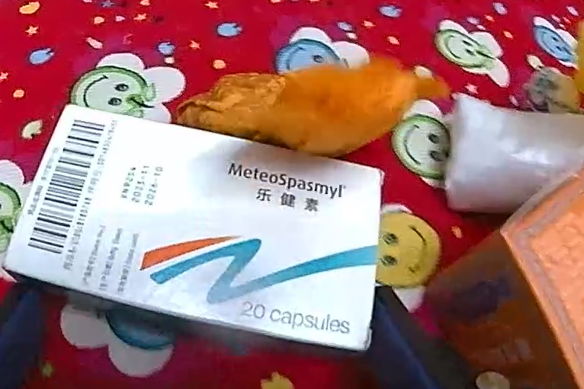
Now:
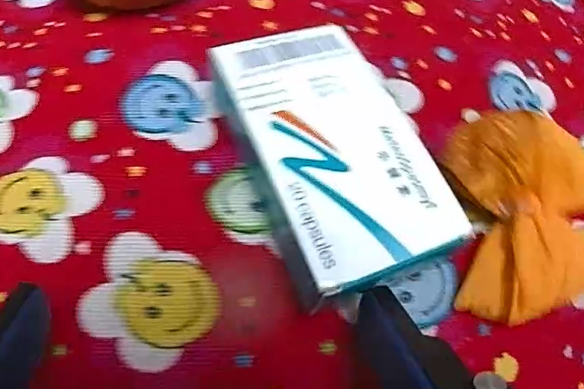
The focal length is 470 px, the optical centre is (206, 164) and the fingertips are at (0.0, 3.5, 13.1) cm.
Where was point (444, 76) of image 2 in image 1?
[219, 54]
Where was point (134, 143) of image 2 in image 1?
out of view
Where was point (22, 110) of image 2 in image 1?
out of view
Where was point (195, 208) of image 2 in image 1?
out of view
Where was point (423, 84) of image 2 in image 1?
[190, 67]
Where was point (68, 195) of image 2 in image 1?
out of view
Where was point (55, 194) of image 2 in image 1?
out of view
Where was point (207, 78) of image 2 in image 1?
out of view
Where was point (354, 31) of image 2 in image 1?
[121, 21]
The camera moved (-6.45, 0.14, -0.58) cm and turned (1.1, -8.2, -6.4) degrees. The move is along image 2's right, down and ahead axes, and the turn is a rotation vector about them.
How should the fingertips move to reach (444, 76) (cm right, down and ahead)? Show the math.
Same point in image 1: (219, 54)
Lens distortion: too large to triangulate
Depth: about 17.3 cm
Right of the camera: about 9.8 cm
Down from the camera: about -3.6 cm
From the fingertips = (right, down, depth) - fingertips = (9.8, -3.6, 17.3) - (0.0, 3.5, 13.1) = (9.8, -7.1, 4.2) cm
Is that point where the fingertips would close? no
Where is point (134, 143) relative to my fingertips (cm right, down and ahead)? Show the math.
Same point in image 1: out of view, so can't triangulate
Depth: about 15.8 cm
Right of the camera = (x - centre x) * depth / focal length = (134 - 206) * 15.8 / 470 = -2.4 cm
Down from the camera = (y - centre y) * depth / focal length = (143 - 164) * 15.8 / 470 = -0.7 cm
From the fingertips = (right, down, depth) - fingertips = (-2.4, -0.7, 15.8) - (0.0, 3.5, 13.1) = (-2.4, -4.2, 2.7) cm
Is that point where the fingertips would close? no
